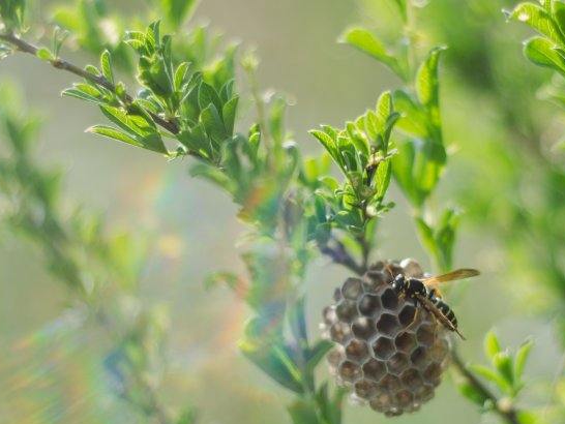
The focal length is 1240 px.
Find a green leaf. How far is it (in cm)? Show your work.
Position in the image: (430, 90)
Edges: (429, 51), (439, 140)
Span in pixels = sqrt((439 - 429)**2 + (140 - 51)**2) = 90 px
Real span ~ 1.6 cm
Distance = focal length * real span / span in pixels = 1240 * 1.6 / 90 = 22.0 cm
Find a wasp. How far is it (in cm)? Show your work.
Position in the image: (430, 294)
Edges: (384, 267), (456, 316)
Span in pixels = sqrt((456 - 384)**2 + (316 - 267)**2) = 87 px
Real span ~ 1.6 cm
Distance = focal length * real span / span in pixels = 1240 * 1.6 / 87 = 22.8 cm
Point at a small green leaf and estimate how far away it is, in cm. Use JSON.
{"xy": [557, 62], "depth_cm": 20.6}
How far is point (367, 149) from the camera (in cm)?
20.3
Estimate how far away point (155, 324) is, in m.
0.301
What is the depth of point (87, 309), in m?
0.304
